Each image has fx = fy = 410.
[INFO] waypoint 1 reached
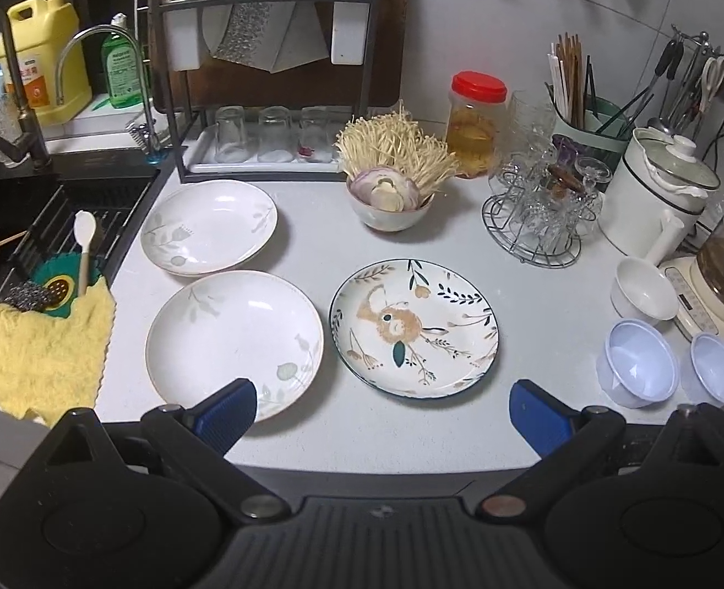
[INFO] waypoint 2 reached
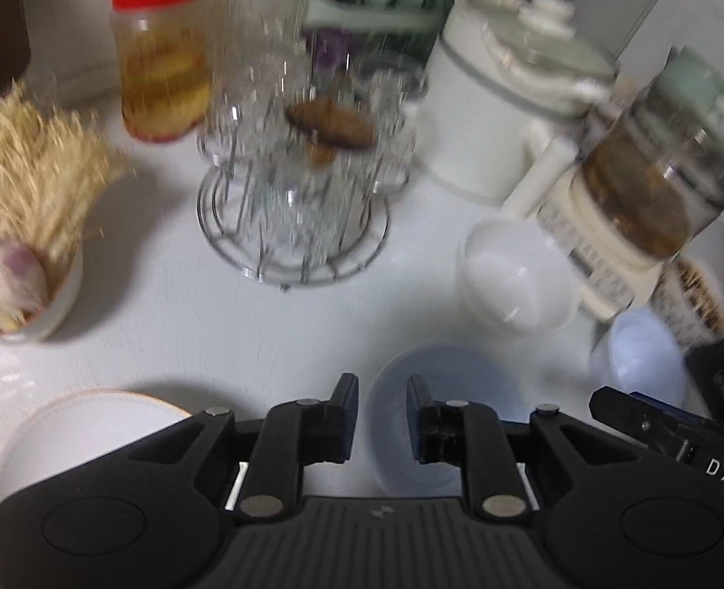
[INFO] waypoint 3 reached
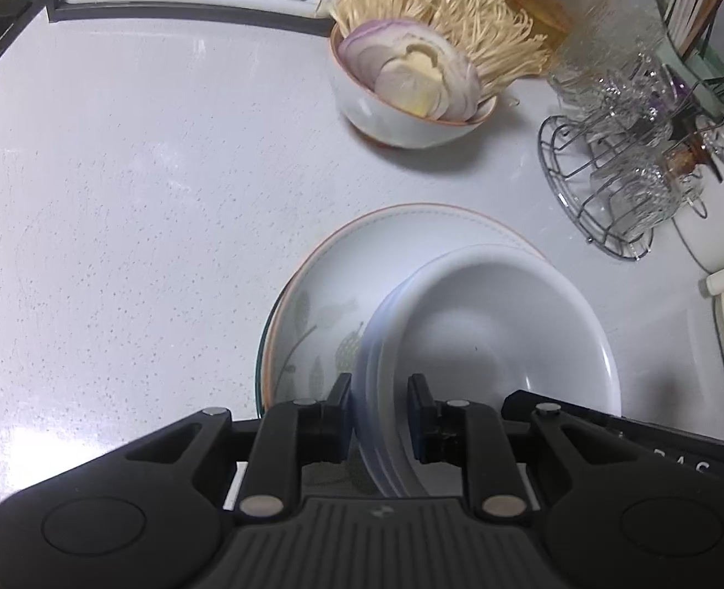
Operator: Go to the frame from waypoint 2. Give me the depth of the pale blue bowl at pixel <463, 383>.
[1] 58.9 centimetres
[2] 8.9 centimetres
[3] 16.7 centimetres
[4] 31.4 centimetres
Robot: [4] 31.4 centimetres
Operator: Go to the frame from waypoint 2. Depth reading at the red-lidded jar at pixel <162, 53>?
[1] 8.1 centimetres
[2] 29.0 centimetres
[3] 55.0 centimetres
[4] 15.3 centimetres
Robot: [2] 29.0 centimetres
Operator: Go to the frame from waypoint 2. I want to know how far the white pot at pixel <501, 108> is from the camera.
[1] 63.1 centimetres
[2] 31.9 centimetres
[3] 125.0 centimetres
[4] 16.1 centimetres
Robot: [2] 31.9 centimetres
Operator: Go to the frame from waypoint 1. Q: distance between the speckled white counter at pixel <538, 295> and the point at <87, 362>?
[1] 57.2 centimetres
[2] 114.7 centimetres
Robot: [1] 57.2 centimetres
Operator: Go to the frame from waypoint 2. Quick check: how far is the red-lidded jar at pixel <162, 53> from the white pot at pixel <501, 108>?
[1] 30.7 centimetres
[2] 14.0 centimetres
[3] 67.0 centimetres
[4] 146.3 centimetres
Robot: [1] 30.7 centimetres
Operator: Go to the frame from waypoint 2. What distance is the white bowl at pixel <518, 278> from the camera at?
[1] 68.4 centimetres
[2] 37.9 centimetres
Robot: [2] 37.9 centimetres
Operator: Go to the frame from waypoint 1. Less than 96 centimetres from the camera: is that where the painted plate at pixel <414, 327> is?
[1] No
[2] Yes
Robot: [2] Yes
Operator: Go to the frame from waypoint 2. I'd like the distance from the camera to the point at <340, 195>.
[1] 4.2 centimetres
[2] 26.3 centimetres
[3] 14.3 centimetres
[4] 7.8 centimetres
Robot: [2] 26.3 centimetres
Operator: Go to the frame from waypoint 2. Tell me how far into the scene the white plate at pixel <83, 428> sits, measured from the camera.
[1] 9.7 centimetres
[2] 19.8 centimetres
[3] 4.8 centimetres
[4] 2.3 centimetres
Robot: [2] 19.8 centimetres
